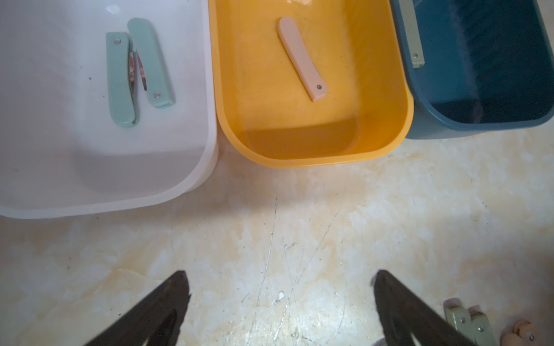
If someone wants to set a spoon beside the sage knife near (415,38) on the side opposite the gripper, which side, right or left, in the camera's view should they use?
Right.
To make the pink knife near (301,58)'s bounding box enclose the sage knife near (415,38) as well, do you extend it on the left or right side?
Right.
